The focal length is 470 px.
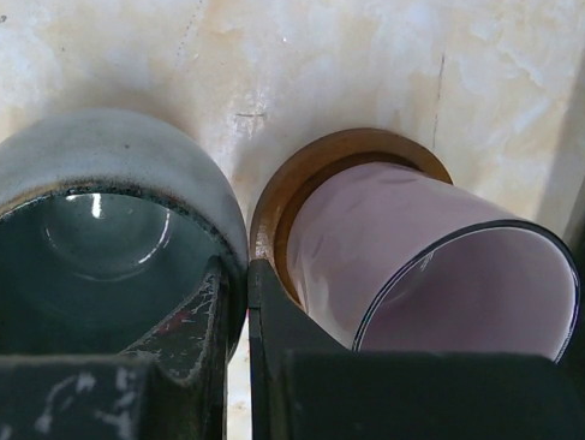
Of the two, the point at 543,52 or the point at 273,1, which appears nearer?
the point at 273,1

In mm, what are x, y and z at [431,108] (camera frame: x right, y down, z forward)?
(68, -55, 235)

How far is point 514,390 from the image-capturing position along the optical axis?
0.035 metres

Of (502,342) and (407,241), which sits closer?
(407,241)

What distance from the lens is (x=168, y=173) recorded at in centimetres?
12.1

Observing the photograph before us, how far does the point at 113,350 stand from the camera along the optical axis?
0.167 m

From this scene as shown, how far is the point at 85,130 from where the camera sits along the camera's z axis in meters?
0.121

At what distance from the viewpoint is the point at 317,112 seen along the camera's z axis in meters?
0.218

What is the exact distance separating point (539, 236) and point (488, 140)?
108 millimetres

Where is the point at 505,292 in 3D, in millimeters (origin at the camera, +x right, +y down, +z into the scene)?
(87, 30, 201)

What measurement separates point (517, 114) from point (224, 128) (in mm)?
155

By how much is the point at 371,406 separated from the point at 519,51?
0.250m

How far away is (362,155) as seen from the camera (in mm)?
220

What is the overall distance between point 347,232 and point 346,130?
0.066 m

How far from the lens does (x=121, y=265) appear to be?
19.2 centimetres

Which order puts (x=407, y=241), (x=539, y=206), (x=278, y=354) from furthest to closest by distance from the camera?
(x=539, y=206) → (x=407, y=241) → (x=278, y=354)

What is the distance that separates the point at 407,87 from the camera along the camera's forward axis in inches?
8.93

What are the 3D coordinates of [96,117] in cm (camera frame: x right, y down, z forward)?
(-5.5, -2.9, 12.8)

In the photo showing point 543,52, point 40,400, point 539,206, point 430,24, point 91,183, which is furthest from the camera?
point 539,206

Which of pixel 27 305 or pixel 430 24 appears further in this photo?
pixel 430 24

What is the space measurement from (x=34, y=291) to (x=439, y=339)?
0.172m

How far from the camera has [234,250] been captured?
0.125 m

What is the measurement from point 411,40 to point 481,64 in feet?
0.135
